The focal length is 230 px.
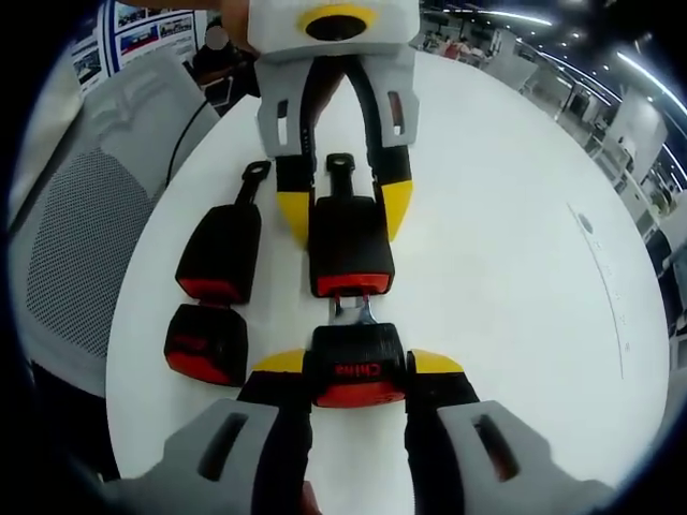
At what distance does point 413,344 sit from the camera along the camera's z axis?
0.134m

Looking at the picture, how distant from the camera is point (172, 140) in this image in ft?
0.724

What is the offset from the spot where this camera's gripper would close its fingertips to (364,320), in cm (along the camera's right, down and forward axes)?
(0.4, -2.4, 0.6)

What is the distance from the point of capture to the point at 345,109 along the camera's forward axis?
286mm

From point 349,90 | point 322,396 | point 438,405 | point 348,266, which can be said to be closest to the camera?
point 438,405

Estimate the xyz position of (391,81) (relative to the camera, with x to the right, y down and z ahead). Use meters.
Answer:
(0.022, -0.094, 0.093)

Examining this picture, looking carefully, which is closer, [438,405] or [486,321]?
[438,405]

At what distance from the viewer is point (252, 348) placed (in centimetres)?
12.6

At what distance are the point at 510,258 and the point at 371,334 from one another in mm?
154

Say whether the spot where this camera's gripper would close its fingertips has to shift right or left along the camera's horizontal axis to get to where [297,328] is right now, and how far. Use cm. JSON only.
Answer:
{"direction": "left", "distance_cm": 3.7}

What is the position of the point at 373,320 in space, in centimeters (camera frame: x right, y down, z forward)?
(1.4, 3.8, 13.3)

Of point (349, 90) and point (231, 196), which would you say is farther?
point (349, 90)

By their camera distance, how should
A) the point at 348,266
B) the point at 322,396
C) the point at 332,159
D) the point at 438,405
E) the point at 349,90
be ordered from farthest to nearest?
the point at 349,90 → the point at 332,159 → the point at 348,266 → the point at 322,396 → the point at 438,405

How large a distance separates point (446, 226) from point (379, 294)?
9.3cm

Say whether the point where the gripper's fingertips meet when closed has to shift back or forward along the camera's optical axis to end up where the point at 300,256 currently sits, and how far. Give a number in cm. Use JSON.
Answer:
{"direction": "forward", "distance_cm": 3.7}

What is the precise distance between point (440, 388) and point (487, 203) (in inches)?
8.00

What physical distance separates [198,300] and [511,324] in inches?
9.44

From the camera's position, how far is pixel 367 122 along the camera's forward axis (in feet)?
0.376

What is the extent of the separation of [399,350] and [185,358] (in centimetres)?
12.0

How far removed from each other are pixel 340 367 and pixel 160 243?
0.198 metres

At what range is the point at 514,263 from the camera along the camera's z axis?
0.172m

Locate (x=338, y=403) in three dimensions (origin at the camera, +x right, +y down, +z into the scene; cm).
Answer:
(-0.6, 7.5, 9.9)

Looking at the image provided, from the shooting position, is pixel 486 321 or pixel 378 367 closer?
pixel 378 367

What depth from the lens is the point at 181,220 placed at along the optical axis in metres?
0.176

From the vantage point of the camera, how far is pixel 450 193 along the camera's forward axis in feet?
0.675

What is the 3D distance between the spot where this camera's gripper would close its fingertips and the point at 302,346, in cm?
3.5

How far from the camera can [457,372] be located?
0.261ft
